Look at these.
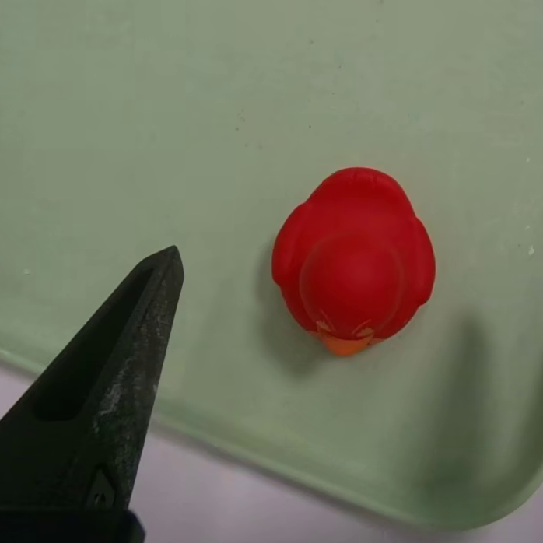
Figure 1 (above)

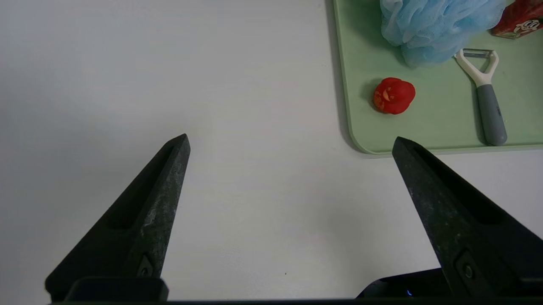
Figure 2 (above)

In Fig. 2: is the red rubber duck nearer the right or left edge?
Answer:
Right
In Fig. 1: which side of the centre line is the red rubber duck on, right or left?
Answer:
Right
